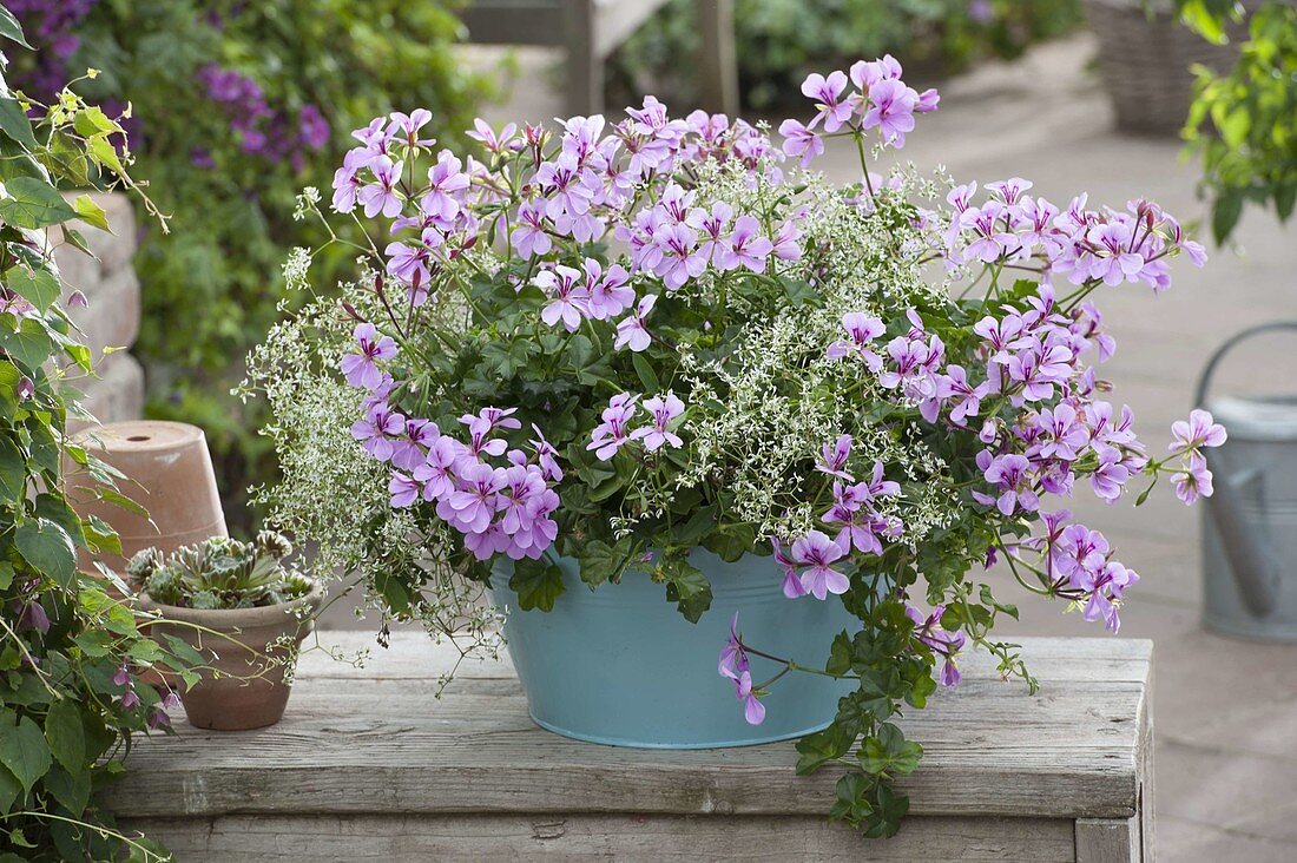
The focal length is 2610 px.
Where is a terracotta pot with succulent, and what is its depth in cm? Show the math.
Position in the image: (231, 621)
Edges: (203, 541), (268, 723)
Size in pixels = sqrt((268 - 203)**2 + (723 - 541)**2) = 193 px
Physical size ~ 17.3 cm
Distance from the camera = focal length * physical size / size in pixels = 2610 * 17.3 / 193 = 234.0 cm
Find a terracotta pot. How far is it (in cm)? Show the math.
Position in the image: (238, 659)
Edges: (186, 713), (314, 584)
Size in pixels = sqrt((314 - 186)**2 + (713 - 584)**2) = 182 px
Physical size ~ 16.1 cm
Distance from the camera = focal length * physical size / size in pixels = 2610 * 16.1 / 182 = 230.9 cm
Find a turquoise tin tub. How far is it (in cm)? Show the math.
Position in the image: (671, 658)
Edges: (509, 656), (850, 682)
Size in pixels = sqrt((850 - 509)**2 + (682 - 656)**2) = 342 px
Physical size ~ 29.3 cm
Distance from the camera = focal length * physical size / size in pixels = 2610 * 29.3 / 342 = 223.6 cm
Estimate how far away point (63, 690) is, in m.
2.169
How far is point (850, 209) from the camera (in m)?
2.260
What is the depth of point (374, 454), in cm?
215.6
